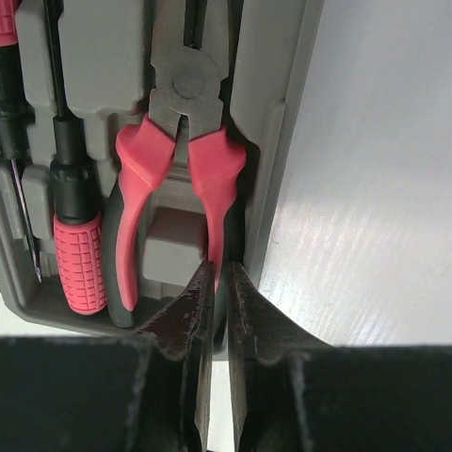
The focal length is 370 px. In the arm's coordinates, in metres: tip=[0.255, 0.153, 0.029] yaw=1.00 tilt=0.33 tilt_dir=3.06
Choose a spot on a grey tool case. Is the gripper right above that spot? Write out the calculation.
Grey tool case: pixel (105, 33)
Spot straight below the gripper: (220, 267)
Error right in the picture ≈ -0.035 m
Error up in the picture ≈ 0.084 m
Picture right, in the arm's axes = (cos(yaw), sin(yaw)) = (cos(1.00), sin(1.00)) = (0.540, 0.841)
Picture up, in the arm's axes = (-sin(yaw), cos(yaw)) = (-0.841, 0.540)
Move = error right × picture right + error up × picture up = -0.035 × (0.540, 0.841) + 0.084 × (-0.841, 0.540) = (-0.090, 0.016) m
New position = tip + move = (0.255, 0.153) + (-0.090, 0.016) = (0.165, 0.169) m
Distance to move = √((-0.090)² + 0.016²) = 0.091 m
Lined up (within 0.02 m)? 0.091 ≥ 0.02, so no
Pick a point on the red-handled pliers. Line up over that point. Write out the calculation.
Red-handled pliers: pixel (189, 72)
Spot straight below the gripper: (220, 267)
Error right in the picture ≈ -0.009 m
Error up in the picture ≈ 0.074 m
Picture right, in the arm's axes = (cos(yaw), sin(yaw)) = (cos(1.00), sin(1.00)) = (0.540, 0.841)
Picture up, in the arm's axes = (-sin(yaw), cos(yaw)) = (-0.841, 0.540)
Move = error right × picture right + error up × picture up = -0.009 × (0.540, 0.841) + 0.074 × (-0.841, 0.540) = (-0.067, 0.032) m
New position = tip + move = (0.255, 0.153) + (-0.067, 0.032) = (0.188, 0.185) m
Distance to move = √((-0.067)² + 0.032²) = 0.074 m
Lined up to begin with (within 0.02 m)? 0.074 ≥ 0.02, so no
